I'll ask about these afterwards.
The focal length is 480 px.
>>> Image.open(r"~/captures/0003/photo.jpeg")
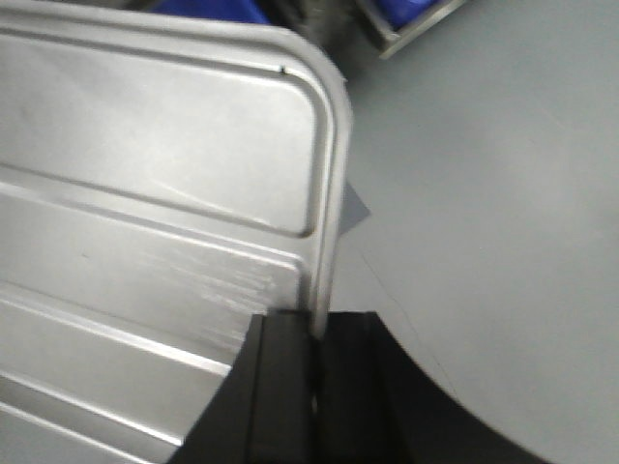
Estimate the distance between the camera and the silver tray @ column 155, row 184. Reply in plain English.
Estimated at 0.120 m.
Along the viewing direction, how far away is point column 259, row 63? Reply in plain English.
Roughly 0.111 m from the viewpoint.
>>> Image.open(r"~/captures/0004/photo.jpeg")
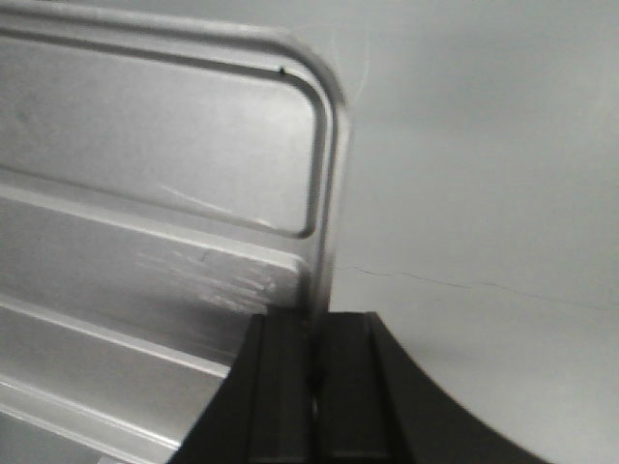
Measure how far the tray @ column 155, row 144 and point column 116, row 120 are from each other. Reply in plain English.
I get 0.012 m.
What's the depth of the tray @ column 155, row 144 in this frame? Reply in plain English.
Somewhere near 0.112 m.
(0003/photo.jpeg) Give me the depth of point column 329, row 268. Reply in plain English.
Somewhere near 0.115 m.
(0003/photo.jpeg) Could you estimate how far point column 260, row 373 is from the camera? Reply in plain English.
0.087 m or so.
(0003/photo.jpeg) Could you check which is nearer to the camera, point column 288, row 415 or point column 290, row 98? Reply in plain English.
Point column 288, row 415 is nearer.
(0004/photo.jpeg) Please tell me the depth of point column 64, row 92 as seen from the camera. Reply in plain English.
Looks like 0.115 m.
